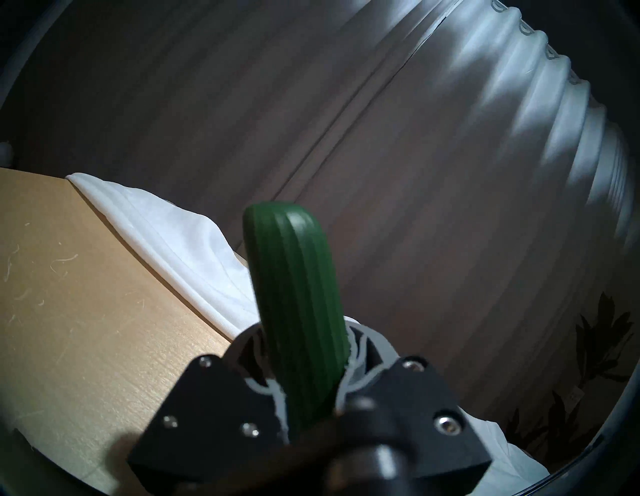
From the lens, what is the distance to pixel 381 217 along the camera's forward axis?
1.066m

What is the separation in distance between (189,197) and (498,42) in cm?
185.5

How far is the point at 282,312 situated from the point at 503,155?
56.58 inches

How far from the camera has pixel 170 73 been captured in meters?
1.005

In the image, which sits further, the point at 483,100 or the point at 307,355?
the point at 483,100

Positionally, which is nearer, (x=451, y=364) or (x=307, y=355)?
(x=307, y=355)

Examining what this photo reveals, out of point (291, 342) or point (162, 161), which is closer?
point (291, 342)

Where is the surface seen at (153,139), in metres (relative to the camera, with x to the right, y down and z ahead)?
(-0.744, -0.490, 1.012)

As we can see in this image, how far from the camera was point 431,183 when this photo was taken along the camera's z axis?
106.6 centimetres

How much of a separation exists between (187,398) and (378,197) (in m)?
1.080

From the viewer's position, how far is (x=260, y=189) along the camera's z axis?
103.0 cm

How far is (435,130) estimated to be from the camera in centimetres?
106.1

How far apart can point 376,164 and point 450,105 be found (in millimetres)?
483

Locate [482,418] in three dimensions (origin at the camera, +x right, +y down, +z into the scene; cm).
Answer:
(87.7, 90.7, 107.3)

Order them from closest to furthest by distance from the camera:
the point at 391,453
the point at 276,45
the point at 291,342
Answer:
the point at 391,453
the point at 291,342
the point at 276,45

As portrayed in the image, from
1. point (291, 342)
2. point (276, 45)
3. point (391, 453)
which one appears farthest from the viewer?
point (276, 45)

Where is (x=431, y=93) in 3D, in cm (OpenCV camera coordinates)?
(54.5, -72.8, 105.6)

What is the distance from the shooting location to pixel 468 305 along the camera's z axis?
1066mm

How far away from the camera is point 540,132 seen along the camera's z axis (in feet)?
3.489

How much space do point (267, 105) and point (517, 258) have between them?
136.0cm

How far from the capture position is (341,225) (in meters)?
1.066

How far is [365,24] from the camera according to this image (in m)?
1.011

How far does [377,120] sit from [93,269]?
1.151m
